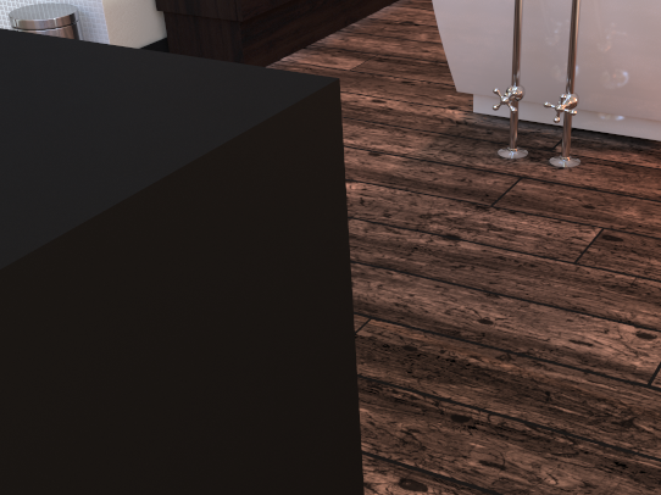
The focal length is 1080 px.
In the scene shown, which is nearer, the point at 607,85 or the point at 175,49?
the point at 607,85

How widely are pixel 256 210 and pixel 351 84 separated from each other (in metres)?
2.57

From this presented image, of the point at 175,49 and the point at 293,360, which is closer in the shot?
the point at 293,360

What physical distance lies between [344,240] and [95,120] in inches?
14.0

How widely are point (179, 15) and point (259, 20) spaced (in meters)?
0.28

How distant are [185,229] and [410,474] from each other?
906 mm

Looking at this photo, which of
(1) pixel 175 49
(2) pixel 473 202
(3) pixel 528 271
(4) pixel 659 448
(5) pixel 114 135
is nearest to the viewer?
(5) pixel 114 135

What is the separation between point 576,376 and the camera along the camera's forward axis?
2072 millimetres

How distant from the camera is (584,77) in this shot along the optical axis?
9.91 feet

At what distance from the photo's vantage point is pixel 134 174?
1041 millimetres

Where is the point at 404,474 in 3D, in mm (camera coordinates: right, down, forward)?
(127, 392, 1842)

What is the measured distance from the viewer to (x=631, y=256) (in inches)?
98.2

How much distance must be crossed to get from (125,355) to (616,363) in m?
1.31

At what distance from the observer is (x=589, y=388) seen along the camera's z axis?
2032 millimetres

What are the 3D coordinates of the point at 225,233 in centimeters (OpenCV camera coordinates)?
(-11, -1, 114)

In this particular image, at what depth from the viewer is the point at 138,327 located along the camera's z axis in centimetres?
105

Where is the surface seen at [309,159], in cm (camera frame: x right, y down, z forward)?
(-2, -10, 126)

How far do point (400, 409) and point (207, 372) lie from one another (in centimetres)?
89

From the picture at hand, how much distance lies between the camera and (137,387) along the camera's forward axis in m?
1.07

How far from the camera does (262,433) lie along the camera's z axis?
4.32 ft

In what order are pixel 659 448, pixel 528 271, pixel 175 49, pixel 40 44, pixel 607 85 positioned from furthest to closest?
pixel 175 49 → pixel 607 85 → pixel 528 271 → pixel 659 448 → pixel 40 44

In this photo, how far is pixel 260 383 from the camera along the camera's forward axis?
4.20 feet

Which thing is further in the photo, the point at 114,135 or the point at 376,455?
the point at 376,455
